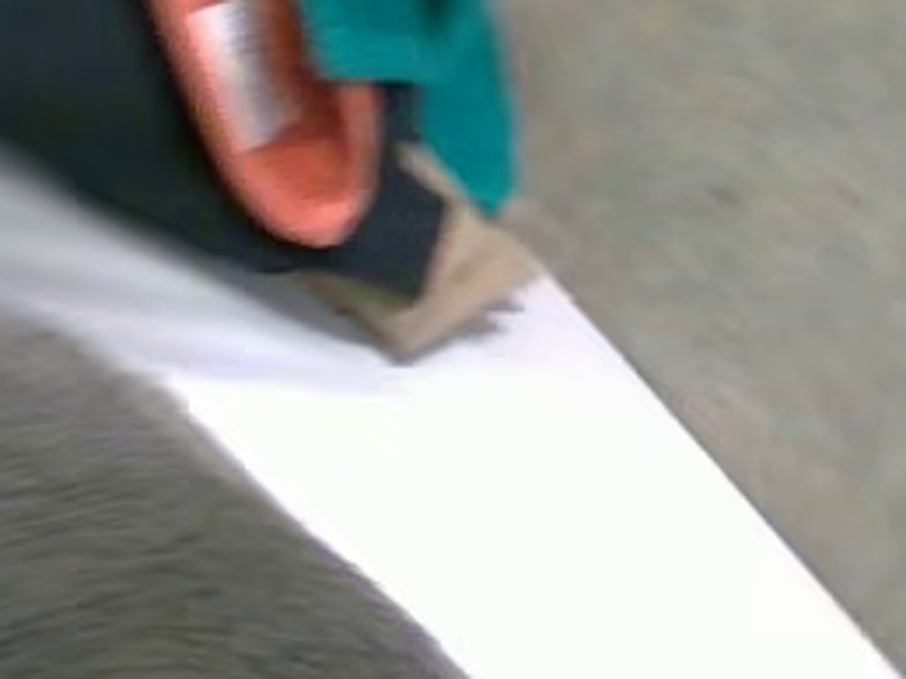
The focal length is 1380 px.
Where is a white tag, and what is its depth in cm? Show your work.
Position in the image: (229, 26)
Edge pixels: (223, 1), (270, 140)
Size in pixels = √((270 - 223)² + (140 - 1)²) = 147 px
Physical size ≈ 5.1 cm
Distance = focal length × physical size / size in pixels = 1380 × 5.1 / 147 = 47.9 cm
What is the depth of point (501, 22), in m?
0.841
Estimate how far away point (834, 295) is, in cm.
68.2
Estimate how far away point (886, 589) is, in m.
0.642
